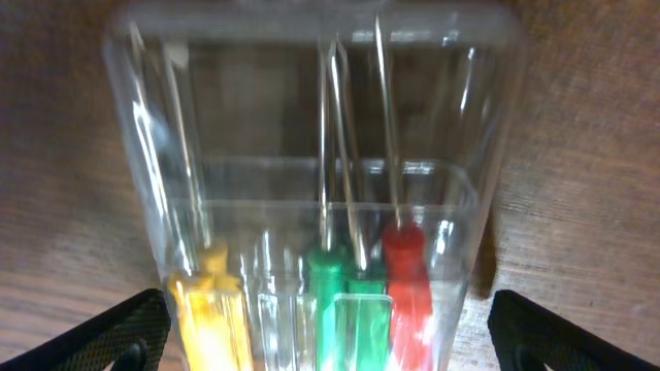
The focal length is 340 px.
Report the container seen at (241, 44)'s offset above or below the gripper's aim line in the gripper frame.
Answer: up: 68 mm
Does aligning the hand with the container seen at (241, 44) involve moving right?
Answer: no
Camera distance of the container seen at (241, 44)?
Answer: 74 mm
